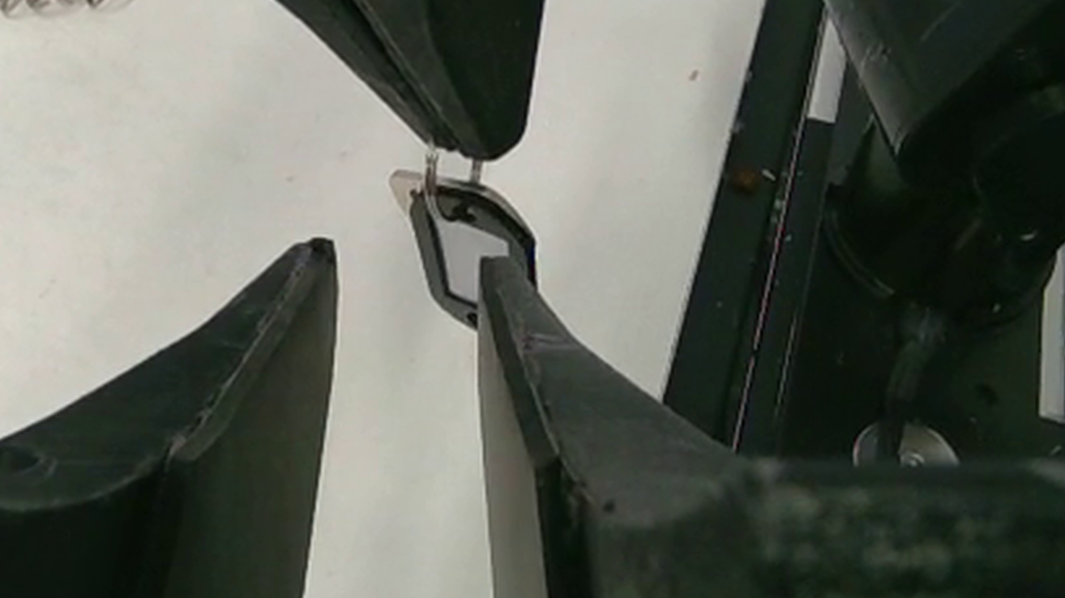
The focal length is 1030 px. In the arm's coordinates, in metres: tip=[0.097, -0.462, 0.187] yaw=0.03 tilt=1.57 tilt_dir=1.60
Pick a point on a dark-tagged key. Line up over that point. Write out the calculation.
Dark-tagged key: at (468, 223)
Spot straight below the gripper: (401, 273)
Offset right in the picture ≈ 0.009 m
Offset up in the picture ≈ 0.016 m
Picture right, in the arm's axes = (cos(yaw), sin(yaw)) = (cos(0.03), sin(0.03)) = (1.000, 0.030)
Picture up, in the arm's axes = (-sin(yaw), cos(yaw)) = (-0.030, 1.000)
Move = offset right · picture right + offset up · picture up = 0.009 · (1.000, 0.030) + 0.016 · (-0.030, 1.000) = (0.009, 0.016) m
New position = tip + move = (0.097, -0.462) + (0.009, 0.016) = (0.106, -0.446) m
Distance to move = √(0.009² + 0.016²) = 0.018 m
Already lined up (within 0.02 m)? 0.018 < 0.02, so yes
